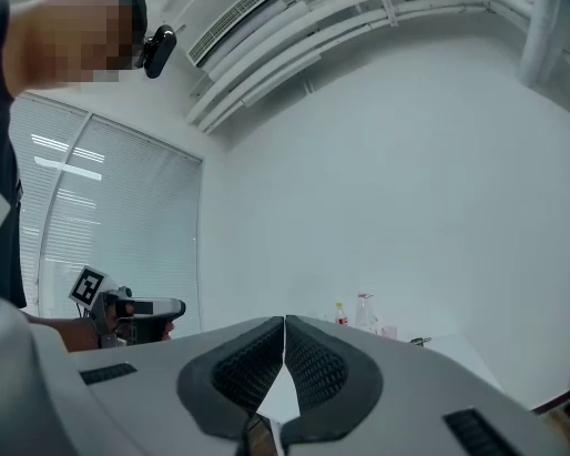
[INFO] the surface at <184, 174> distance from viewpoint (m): 1.42
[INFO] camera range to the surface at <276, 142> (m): 1.41
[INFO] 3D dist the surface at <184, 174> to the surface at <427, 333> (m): 2.10
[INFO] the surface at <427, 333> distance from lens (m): 0.57
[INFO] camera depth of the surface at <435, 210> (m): 0.66
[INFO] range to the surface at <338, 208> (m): 0.97
